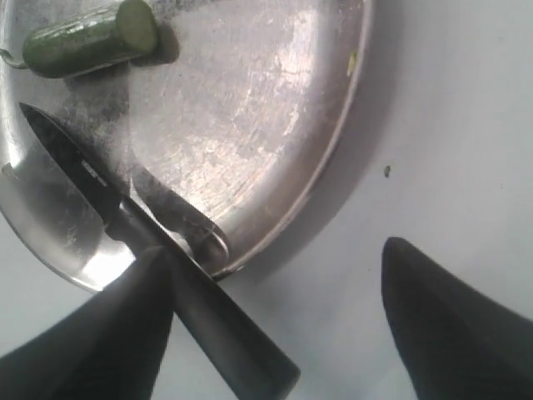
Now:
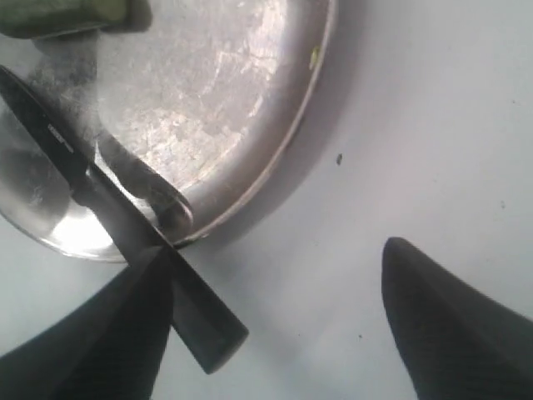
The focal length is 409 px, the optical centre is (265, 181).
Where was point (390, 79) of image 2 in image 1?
[437, 80]
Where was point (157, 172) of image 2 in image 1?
[191, 203]
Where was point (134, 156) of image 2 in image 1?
[168, 187]
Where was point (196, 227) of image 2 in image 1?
[233, 256]
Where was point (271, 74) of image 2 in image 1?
[305, 88]
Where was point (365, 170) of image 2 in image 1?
[418, 181]
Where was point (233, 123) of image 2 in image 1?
[268, 143]
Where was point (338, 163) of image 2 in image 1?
[386, 176]
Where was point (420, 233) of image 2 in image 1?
[490, 248]
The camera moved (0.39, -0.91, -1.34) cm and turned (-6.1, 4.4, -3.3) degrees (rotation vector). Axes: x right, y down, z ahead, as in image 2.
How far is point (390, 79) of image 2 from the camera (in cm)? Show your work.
Match in image 1: (437, 80)
Lens distortion: small
Corrected for the turn = (437, 80) rotated by (6.1, -4.4, 3.3) degrees = (412, 46)
Disparity in y = 46 − 79 = -33 px
Pixels from centre = 46 − 181 = -135 px
Depth = (focal length × move down − pixels from centre × move ahead) ÷ disparity = (409 × (-0.91) − (-135) × (-1.34)) ÷ (-33) = (-372.19 − 180.9) ÷ (-33) = -553.09 ÷ (-33) = 16.8 cm
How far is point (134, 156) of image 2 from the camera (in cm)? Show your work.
Match in image 1: (168, 187)
Lens distortion: small
Corrected for the turn = (168, 187) rotated by (6.1, -4.4, 3.3) degrees = (135, 136)
Disparity in y = 136 − 156 = -20 px
Pixels from centre = 136 − 181 = -45 px
Depth = (focal length × move down − pixels from centre × move ahead) ÷ disparity = (409 × (-0.91) − (-45) × (-1.34)) ÷ (-20) = (-372.19 − 60.3) ÷ (-20) = -432.49 ÷ (-20) = 21.6 cm
